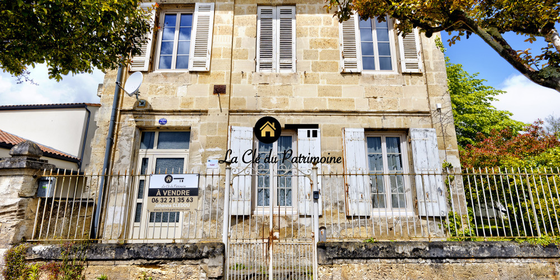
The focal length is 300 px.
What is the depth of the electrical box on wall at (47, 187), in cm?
428.1
